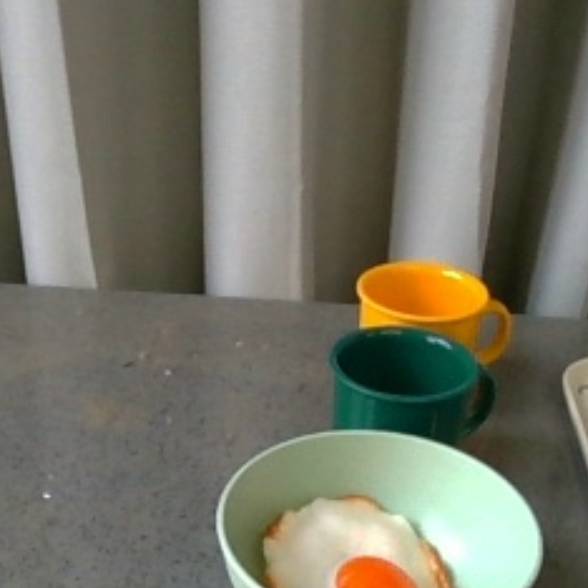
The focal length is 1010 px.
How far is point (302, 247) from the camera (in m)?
0.688
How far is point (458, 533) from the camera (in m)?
0.452
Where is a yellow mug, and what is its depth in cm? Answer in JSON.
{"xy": [423, 295], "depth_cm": 61.5}
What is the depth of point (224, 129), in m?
0.649
